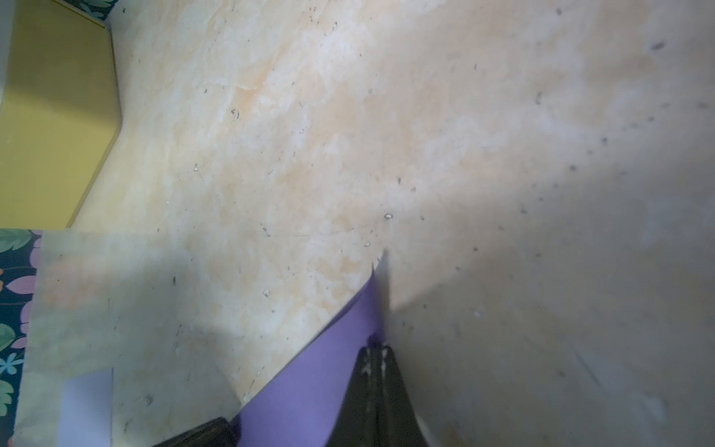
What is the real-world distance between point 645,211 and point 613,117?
2.7 centimetres

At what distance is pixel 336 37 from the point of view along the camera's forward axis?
13.2cm

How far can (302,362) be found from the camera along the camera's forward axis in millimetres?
119

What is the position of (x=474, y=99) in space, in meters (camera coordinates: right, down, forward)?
(0.039, -0.041, 0.093)

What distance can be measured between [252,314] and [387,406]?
0.337 feet

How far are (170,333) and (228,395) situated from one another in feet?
0.26

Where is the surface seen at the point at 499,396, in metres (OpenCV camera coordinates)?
(0.041, 0.053, 0.079)

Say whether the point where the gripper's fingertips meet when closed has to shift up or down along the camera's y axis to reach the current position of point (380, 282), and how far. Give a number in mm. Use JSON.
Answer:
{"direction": "up", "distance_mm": 26}

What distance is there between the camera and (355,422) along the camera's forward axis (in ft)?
0.20

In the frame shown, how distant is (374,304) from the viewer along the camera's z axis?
10.4cm

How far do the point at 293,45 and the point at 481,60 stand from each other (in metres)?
0.11

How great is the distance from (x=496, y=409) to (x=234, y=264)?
14.6cm

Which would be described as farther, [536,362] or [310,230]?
[310,230]

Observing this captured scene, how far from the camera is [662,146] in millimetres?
68

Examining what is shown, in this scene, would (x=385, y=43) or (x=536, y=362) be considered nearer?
(x=536, y=362)

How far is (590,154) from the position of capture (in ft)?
0.25

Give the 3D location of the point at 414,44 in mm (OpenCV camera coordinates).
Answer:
(20, -70, 108)

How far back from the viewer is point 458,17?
0.328 feet

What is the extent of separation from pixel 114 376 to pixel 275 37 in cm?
30.0

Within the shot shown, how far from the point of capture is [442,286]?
0.09 metres

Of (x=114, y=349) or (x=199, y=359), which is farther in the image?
(x=114, y=349)

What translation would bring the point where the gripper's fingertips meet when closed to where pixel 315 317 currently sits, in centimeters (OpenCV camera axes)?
(-2.6, -0.6, 2.3)

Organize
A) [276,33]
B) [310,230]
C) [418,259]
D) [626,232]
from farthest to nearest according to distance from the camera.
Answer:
[276,33] > [310,230] > [418,259] > [626,232]

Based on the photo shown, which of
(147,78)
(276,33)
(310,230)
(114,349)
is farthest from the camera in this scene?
(147,78)

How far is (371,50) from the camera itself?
0.393 feet

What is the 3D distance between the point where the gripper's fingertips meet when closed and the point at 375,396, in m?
0.03

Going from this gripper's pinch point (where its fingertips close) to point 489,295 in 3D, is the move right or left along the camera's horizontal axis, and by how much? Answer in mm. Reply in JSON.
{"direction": "right", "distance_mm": 40}
